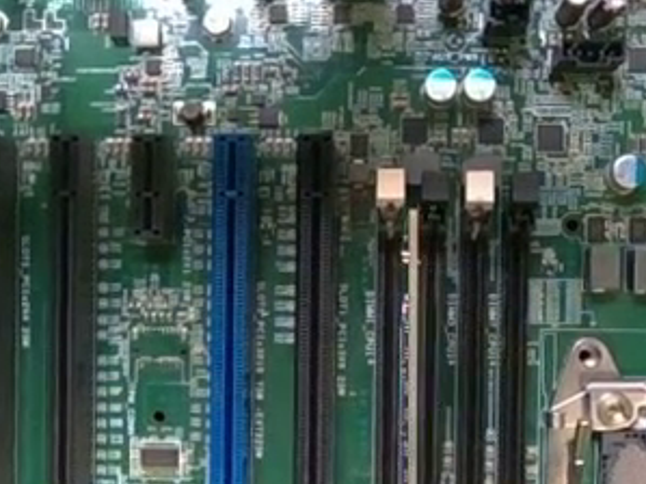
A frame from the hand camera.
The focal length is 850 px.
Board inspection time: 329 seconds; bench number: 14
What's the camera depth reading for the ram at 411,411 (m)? 0.207 m.
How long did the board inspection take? 329 seconds
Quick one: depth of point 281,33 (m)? 0.219 m.
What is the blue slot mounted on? The green circuit board
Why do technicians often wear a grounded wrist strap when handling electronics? It safely drains static electricity that could damage sensitive components.
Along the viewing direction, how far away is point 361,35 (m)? 0.218 m.
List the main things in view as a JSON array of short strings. ["green circuit board", "blue expansion slot", "black expansion slots", "memory slots", "memory module", "capacitors", "metal bracket with a screw"]
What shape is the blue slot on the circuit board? It is a long, narrow, straight rectangle.
